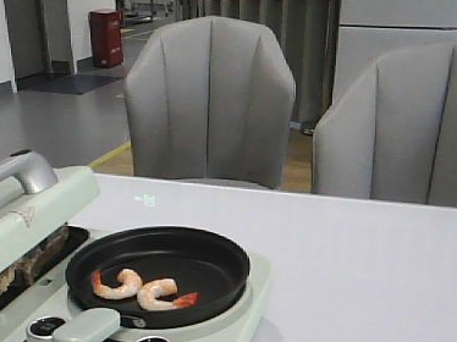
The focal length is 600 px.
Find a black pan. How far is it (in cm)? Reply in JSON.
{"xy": [207, 264], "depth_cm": 58.8}
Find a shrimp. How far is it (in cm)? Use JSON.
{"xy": [131, 282], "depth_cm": 53.8}
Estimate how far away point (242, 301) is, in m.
0.516
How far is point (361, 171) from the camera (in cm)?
128.5
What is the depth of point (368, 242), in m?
0.759
